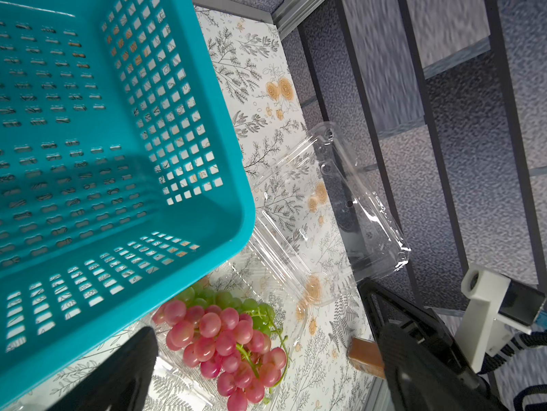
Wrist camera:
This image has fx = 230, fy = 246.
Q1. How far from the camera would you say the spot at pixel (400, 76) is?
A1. 40.1 cm

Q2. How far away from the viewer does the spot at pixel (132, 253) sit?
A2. 17.4 cm

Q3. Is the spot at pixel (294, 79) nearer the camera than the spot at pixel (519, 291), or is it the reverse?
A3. the spot at pixel (519, 291)

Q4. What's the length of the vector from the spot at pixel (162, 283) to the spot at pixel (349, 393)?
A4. 46.8 cm

